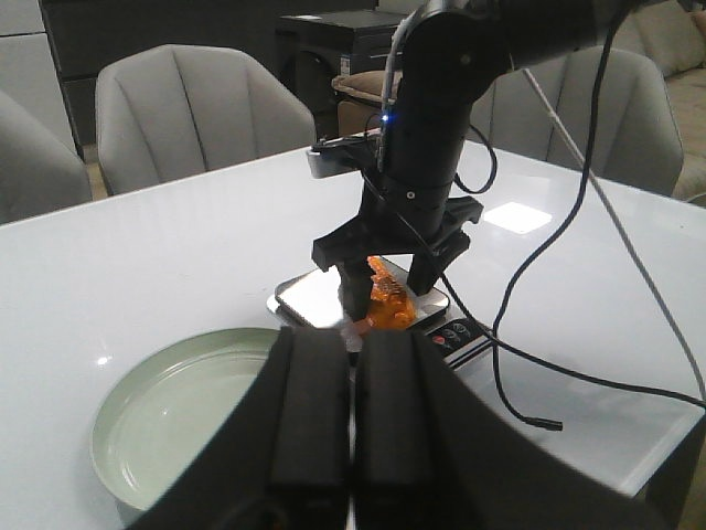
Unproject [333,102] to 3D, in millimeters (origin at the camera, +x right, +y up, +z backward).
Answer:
(-81, 552, -2161)

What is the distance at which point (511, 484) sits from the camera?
66mm

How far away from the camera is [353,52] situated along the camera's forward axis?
206.1 centimetres

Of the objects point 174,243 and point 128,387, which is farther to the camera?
point 174,243

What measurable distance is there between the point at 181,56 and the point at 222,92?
0.114 meters

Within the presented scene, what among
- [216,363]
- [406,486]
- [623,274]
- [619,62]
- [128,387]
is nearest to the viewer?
[406,486]

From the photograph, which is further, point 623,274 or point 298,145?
point 298,145

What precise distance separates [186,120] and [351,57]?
1.021m

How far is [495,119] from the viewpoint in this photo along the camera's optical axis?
119.7 centimetres

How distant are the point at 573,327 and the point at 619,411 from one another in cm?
11.5

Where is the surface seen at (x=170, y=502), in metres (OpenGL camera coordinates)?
(-0.022, -0.031, -0.065)

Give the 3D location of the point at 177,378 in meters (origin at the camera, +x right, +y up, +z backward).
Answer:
(-0.156, -0.121, -0.479)

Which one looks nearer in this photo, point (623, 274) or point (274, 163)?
point (623, 274)

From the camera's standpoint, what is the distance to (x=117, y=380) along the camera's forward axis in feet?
1.622

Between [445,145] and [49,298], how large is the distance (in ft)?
1.620

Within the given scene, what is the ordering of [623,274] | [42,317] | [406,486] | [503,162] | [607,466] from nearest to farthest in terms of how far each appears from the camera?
[406,486]
[607,466]
[42,317]
[623,274]
[503,162]

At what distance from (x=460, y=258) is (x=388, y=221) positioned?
30.1 centimetres

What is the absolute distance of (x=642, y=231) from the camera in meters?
0.742

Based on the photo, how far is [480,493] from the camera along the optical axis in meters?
0.065

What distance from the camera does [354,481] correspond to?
3.18 inches

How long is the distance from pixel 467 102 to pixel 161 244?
1.678ft

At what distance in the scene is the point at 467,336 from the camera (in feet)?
1.658

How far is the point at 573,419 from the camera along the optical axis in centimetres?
44.8
